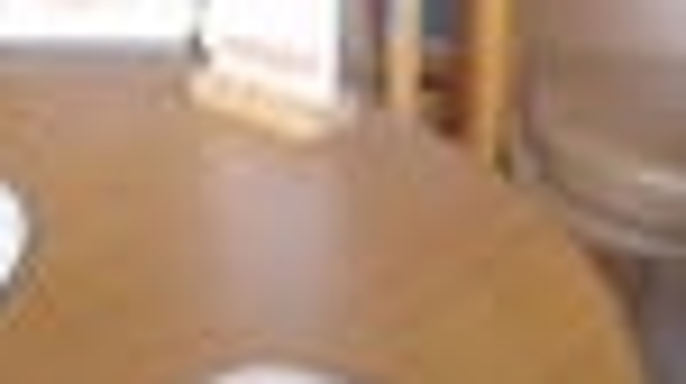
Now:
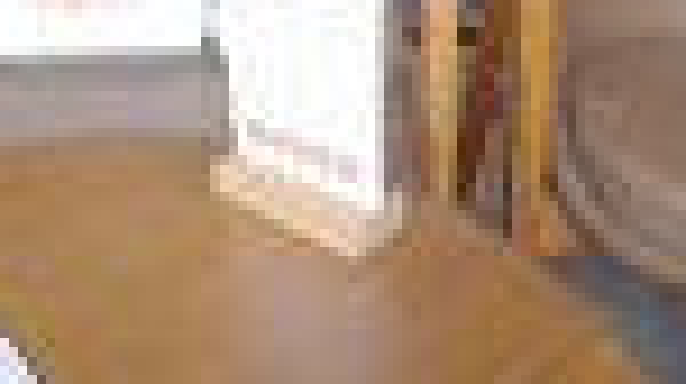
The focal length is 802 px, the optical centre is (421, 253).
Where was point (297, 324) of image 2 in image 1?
[253, 179]
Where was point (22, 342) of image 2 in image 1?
[8, 179]
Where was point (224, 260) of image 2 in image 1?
[194, 141]
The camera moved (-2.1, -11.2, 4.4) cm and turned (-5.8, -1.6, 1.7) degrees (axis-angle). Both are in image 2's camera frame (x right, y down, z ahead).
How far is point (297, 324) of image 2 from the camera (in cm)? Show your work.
Same point in image 1: (253, 179)
Lens distortion: small
Without the rotation = (253, 179) rotated by (5.8, 1.6, -1.7) degrees = (271, 101)
Parallax in y = 101 - 324 = -223 px
Pixels from centre = 101 - 253 = -152 px
Depth = (focal length · move down - pixels from centre · move ahead) / parallax = (802 · (-11.2) - (-152) · 4.4) / (-223) = (-8982.4 - (-668.8)) / (-223) = -8313.6 / (-223) = 37.3 cm
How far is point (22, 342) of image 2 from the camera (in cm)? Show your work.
Same point in image 1: (8, 179)
Lens distortion: too large to triangulate
Depth ≈ 35.1 cm
